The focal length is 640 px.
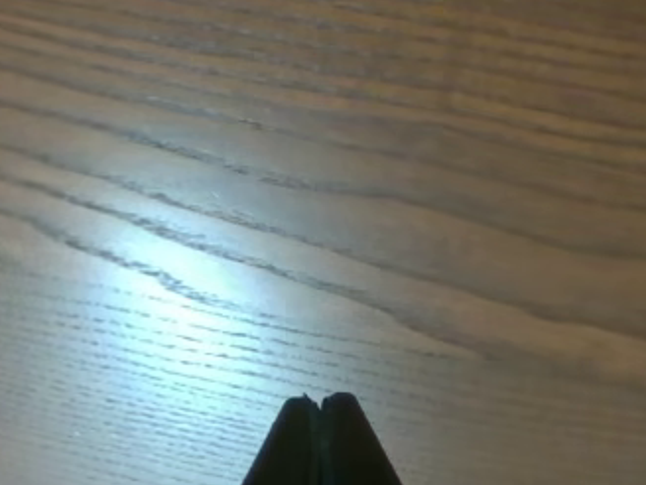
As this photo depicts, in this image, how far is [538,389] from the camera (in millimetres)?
231

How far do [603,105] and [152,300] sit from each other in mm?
167

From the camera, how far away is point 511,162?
20.2cm

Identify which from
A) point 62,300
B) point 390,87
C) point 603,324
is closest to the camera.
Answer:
point 390,87

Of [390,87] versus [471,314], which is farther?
[471,314]

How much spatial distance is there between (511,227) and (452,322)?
0.040 m

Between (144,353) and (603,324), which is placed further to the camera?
(144,353)

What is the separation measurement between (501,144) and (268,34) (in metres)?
0.081

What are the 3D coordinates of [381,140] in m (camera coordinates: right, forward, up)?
(0.019, 0.205, 0.033)

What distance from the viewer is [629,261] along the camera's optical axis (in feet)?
0.687

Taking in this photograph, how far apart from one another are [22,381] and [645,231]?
0.239m

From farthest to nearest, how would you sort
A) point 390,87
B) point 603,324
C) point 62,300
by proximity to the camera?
point 62,300 > point 603,324 > point 390,87

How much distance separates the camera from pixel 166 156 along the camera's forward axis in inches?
8.51

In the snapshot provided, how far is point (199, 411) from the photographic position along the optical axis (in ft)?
0.831

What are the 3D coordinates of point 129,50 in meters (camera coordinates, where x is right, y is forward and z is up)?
(-0.063, 0.204, 0.063)

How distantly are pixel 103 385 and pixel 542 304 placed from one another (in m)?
0.169

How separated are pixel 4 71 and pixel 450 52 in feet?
0.488

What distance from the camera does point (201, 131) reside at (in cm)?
21.1

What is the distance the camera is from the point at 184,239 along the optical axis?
0.227 meters

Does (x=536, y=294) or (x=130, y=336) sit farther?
(x=130, y=336)

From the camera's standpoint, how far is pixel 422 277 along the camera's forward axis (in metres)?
0.221

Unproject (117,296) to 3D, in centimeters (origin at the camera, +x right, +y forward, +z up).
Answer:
(-7.7, 23.9, -2.0)

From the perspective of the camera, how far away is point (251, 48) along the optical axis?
0.199 metres
